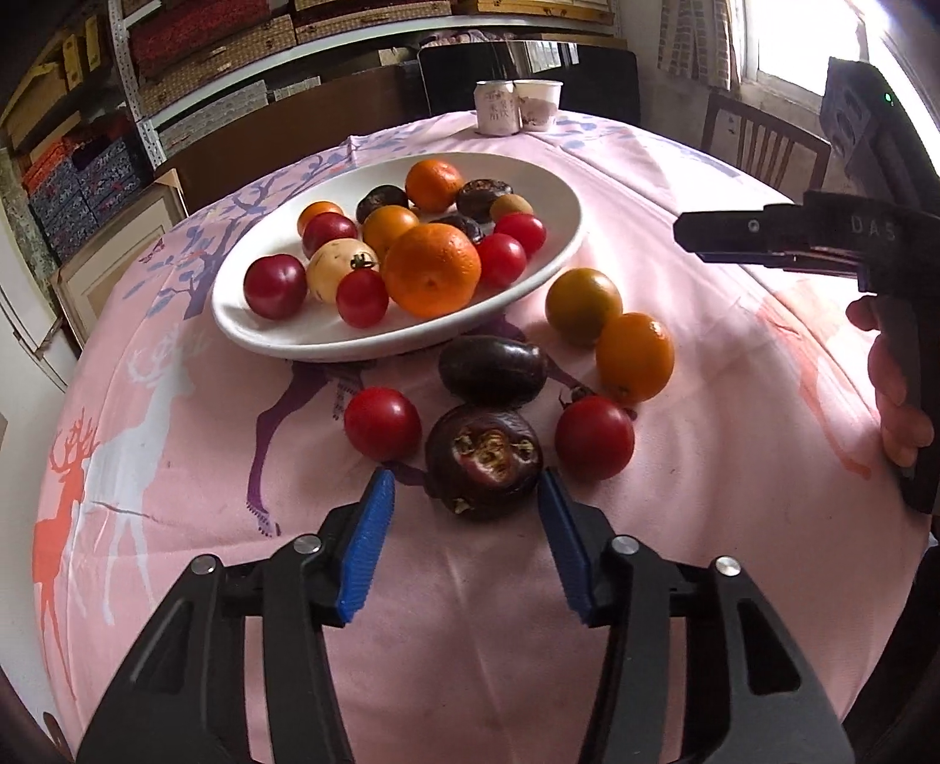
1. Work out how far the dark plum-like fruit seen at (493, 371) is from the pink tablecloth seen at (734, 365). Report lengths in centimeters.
Estimated: 13.0 centimeters.
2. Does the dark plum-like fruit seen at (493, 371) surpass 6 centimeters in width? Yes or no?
No
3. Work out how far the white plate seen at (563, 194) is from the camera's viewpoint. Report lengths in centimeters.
21.5 centimeters, roughly.
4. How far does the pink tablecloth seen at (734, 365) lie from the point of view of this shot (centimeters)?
Estimated at 14.8 centimeters.
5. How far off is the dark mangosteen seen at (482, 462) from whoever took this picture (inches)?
Approximately 4.5 inches.
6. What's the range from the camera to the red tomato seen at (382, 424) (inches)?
Its depth is about 5.1 inches.
